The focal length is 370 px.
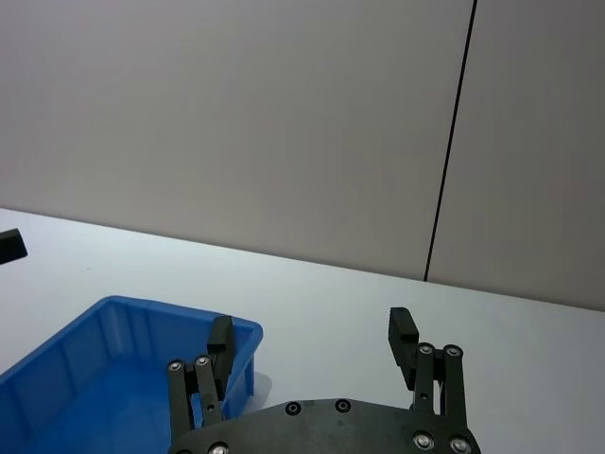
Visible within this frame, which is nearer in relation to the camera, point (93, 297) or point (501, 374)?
point (501, 374)

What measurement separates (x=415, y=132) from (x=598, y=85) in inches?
7.79

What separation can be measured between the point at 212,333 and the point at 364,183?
42.1cm

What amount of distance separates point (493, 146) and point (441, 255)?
0.168 m

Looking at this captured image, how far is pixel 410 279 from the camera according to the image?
57.3 cm

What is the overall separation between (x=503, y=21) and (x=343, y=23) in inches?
7.24

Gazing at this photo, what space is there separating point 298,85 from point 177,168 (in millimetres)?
252

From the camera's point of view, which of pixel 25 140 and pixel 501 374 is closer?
pixel 501 374

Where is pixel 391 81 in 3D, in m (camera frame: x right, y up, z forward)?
(0.118, 0.188, 0.478)

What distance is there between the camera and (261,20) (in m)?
0.498

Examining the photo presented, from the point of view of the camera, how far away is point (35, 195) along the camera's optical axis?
2.475 ft

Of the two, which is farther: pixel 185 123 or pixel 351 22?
pixel 185 123

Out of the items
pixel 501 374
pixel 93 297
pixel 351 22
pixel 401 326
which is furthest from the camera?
pixel 93 297

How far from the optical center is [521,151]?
458 mm

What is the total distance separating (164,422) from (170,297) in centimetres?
20.7

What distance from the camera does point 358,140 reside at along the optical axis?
519mm

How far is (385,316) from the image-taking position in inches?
19.11

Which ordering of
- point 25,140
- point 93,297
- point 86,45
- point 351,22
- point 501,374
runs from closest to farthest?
point 501,374, point 351,22, point 93,297, point 86,45, point 25,140

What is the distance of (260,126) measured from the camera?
55.5 centimetres

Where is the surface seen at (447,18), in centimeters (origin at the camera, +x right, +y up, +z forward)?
(17.3, 24.5, 43.3)

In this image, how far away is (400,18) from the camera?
44.8 centimetres

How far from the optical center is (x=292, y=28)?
49.1 centimetres

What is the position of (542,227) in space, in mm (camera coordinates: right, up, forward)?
(316, 0, 482)
